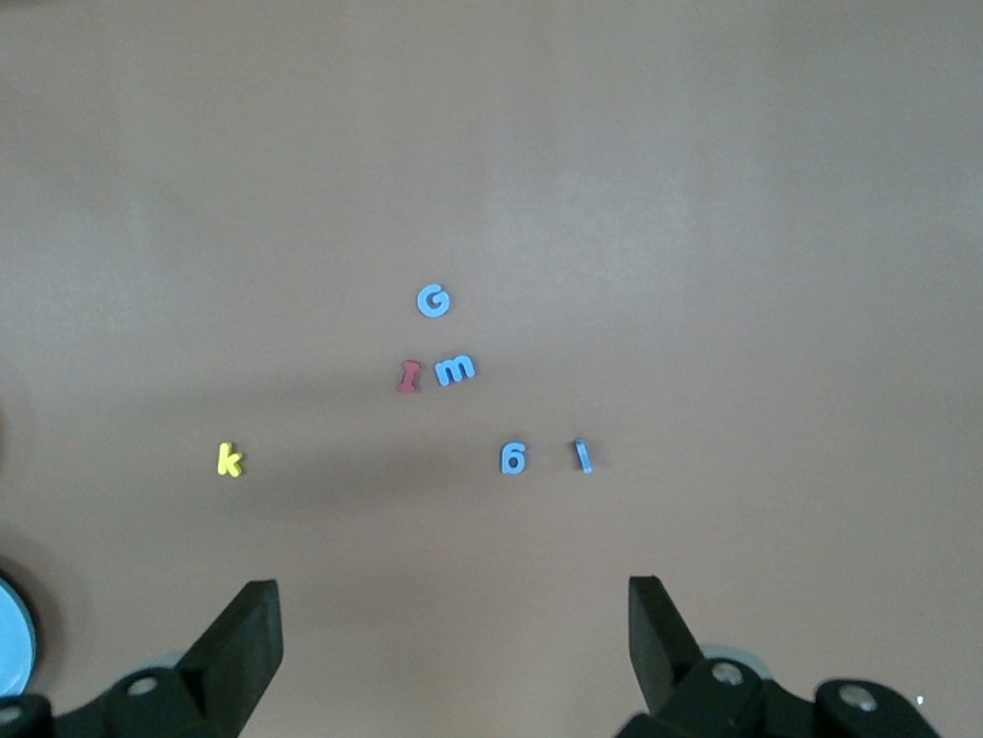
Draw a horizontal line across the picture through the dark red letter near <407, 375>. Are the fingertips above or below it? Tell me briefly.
In the picture, the fingertips are below the dark red letter near <407, 375>.
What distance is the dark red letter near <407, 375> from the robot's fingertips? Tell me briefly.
roughly 447 mm
